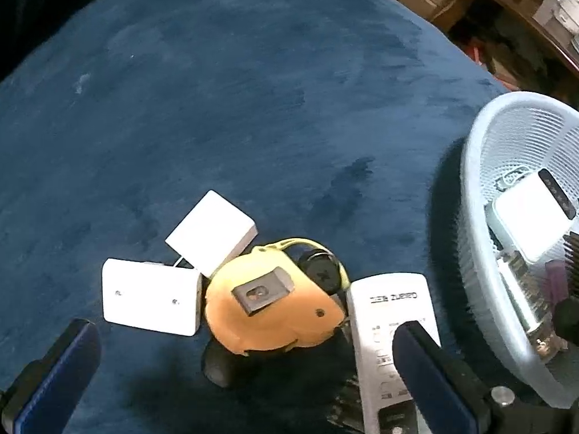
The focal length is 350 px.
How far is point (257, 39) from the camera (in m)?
0.320
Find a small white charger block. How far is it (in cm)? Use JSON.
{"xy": [215, 230], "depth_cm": 21.7}
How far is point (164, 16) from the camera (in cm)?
34.4
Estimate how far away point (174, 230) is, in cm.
23.9
